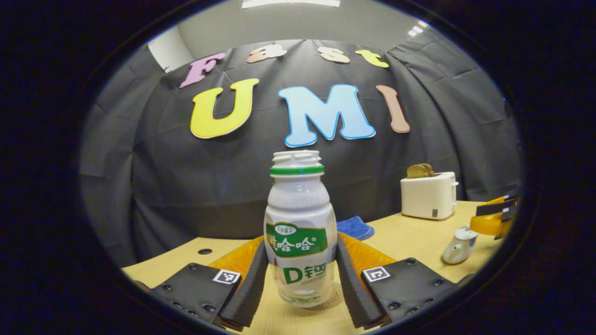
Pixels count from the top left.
Estimate how far from the lens the point at [352, 172] is. Give it in cm.
=> In camera coordinates, the point at [352, 172] has a depth of 53.9 cm.
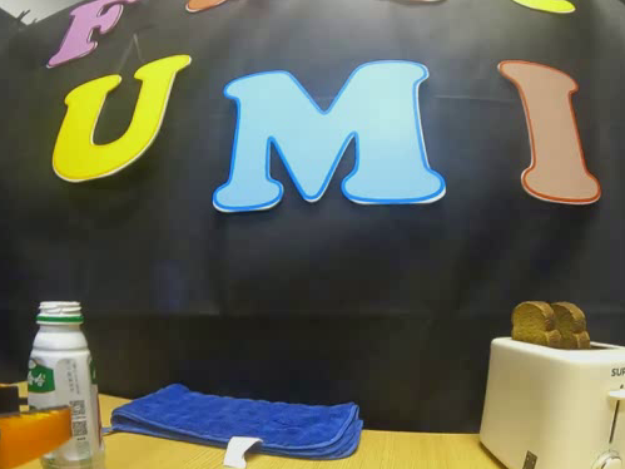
Estimate how far from the lens the point at [388, 142] is. Give it in cm.
=> In camera coordinates, the point at [388, 142] has a depth of 61.8 cm.
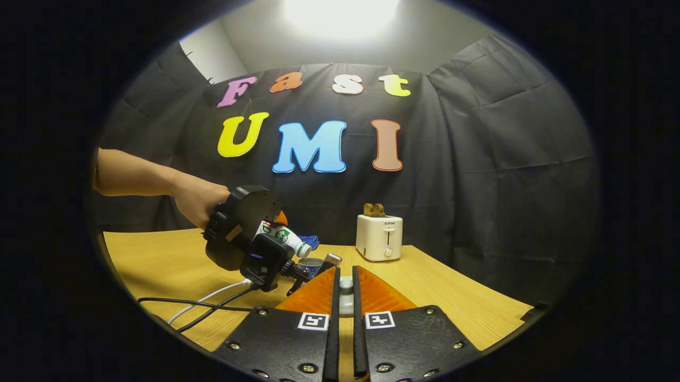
Estimate how far from the lens the point at [383, 259] is. Give it in cm.
=> In camera coordinates, the point at [383, 259] has a depth of 49.3 cm.
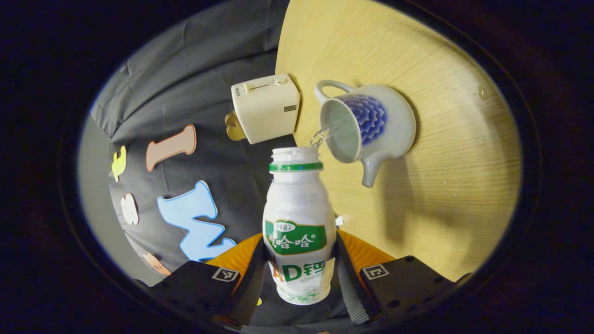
Estimate how far from the lens the point at [190, 80] is. Give it in cm.
=> In camera coordinates, the point at [190, 80] has a depth of 38.3 cm.
